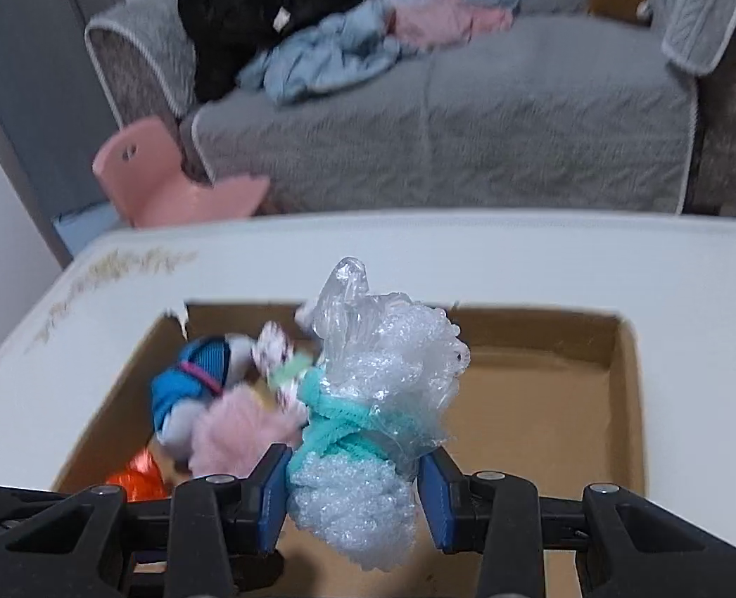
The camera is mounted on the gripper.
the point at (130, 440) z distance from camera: 0.31 m.
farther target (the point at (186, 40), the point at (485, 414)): The point at (186, 40).
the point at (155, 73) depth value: 1.13 m.
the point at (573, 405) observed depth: 0.28 m.
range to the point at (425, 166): 1.09 m.
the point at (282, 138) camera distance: 1.14 m.
